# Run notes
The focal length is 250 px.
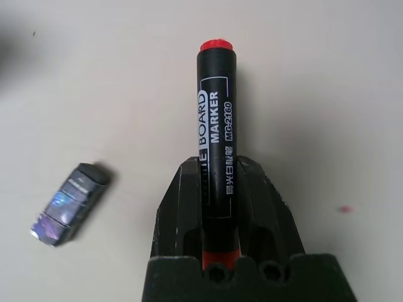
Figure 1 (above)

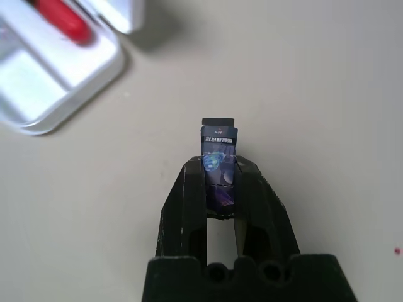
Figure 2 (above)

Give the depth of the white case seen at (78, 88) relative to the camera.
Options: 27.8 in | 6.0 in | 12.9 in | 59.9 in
6.0 in
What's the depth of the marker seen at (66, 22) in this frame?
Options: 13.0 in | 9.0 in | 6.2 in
6.2 in
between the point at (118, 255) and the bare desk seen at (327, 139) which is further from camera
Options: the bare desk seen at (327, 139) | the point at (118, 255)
the bare desk seen at (327, 139)
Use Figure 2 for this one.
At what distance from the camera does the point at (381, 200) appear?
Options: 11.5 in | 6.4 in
6.4 in
